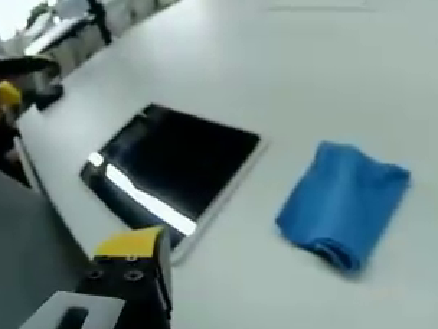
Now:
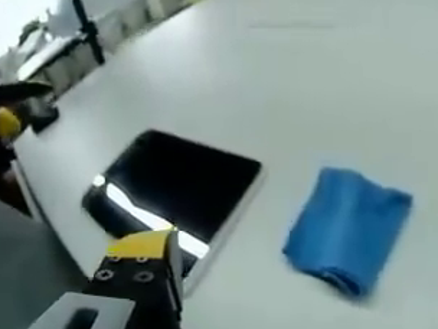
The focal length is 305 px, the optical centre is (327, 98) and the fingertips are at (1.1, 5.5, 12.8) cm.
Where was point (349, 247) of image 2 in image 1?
[344, 220]
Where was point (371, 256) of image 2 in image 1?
[366, 229]
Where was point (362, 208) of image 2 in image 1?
[360, 182]
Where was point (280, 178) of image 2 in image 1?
[279, 150]
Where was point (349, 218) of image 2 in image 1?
[345, 192]
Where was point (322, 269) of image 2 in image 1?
[314, 240]
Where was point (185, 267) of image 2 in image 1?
[176, 240]
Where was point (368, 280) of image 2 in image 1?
[362, 253]
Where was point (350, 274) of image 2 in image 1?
[344, 247]
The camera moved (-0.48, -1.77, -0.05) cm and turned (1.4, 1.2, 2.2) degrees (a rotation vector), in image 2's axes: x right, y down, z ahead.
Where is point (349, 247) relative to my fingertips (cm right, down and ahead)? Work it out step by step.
Same point in image 1: (344, 220)
Lens distortion: too large to triangulate
Depth by eye ≈ 19.7 cm
Right of the camera ≈ 1.5 cm
Down from the camera ≈ 10.5 cm
From the fingertips = (right, down, depth) - fingertips = (1.5, 10.5, 19.7) - (1.1, 5.5, 12.8) = (0.4, 5.0, 6.9) cm
Between the fingers? no
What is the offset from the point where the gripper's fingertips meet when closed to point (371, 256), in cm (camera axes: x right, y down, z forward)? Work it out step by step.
Same point in image 1: (366, 229)
Lens distortion: too large to triangulate
Depth by eye ≈ 20.0 cm
Right of the camera ≈ 3.2 cm
Down from the camera ≈ 11.5 cm
From the fingertips = (right, down, depth) - fingertips = (3.2, 11.5, 20.0) - (1.1, 5.5, 12.8) = (2.1, 6.0, 7.2) cm
Between the fingers? no
